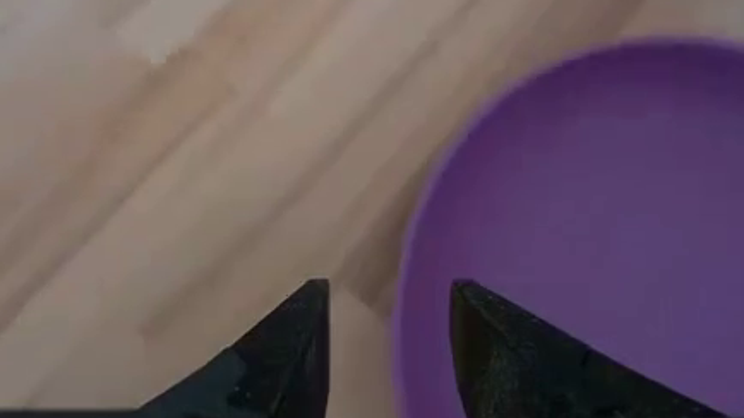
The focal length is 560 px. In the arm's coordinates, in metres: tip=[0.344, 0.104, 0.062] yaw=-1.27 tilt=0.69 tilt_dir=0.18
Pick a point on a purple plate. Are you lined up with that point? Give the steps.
Purple plate: at (657, 199)
Where the gripper would land if lowered straight down: (360, 346)
Error right in the image ~ 0.103 m
Error up in the image ~ 0.049 m
Image right, in the arm's axes = (cos(yaw), sin(yaw)) = (cos(-1.27), sin(-1.27)) = (0.296, -0.955)
Image up, in the arm's axes = (-sin(yaw), cos(yaw)) = (0.955, 0.296)
Move = error right * image right + error up * image up = 0.103 * (0.296, -0.955) + 0.049 * (0.955, 0.296) = (0.077, -0.084) m
Target = tip + move = (0.344, 0.104) + (0.077, -0.084) = (0.421, 0.020) m
Distance to move = sqrt(0.077**2 + (-0.084)**2) = 0.114 m
Lined up (within 0.02 m)? 0.114 >= 0.02, so no
